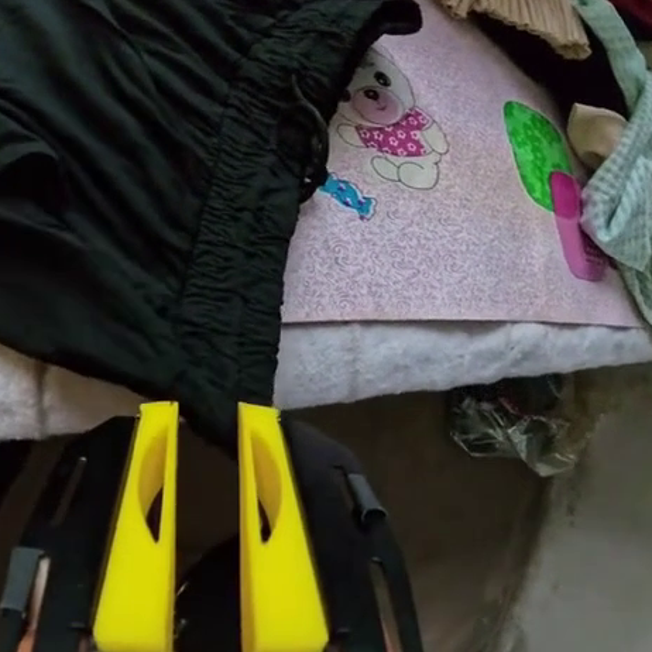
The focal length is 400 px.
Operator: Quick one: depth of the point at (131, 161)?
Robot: approx. 17.3 centimetres
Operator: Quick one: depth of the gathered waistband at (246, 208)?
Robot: approx. 19.4 centimetres
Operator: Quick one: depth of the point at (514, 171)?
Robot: approx. 31.8 centimetres
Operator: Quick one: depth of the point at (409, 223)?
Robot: approx. 25.6 centimetres
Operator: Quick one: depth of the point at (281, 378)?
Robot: approx. 21.7 centimetres
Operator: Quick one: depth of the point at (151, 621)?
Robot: approx. 4.7 centimetres
